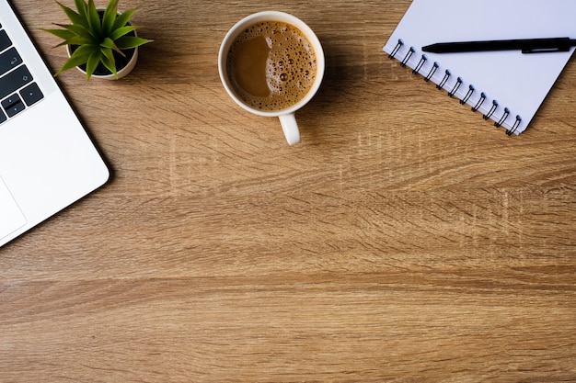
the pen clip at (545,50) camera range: 28.6 inches.
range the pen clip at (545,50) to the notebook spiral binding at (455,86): 3.4 inches.
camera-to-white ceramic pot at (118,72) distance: 27.9 inches.
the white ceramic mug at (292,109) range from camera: 27.3 inches.
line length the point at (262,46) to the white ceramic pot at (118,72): 5.0 inches.
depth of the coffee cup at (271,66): 28.3 inches.
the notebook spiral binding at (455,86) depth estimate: 28.9 inches.
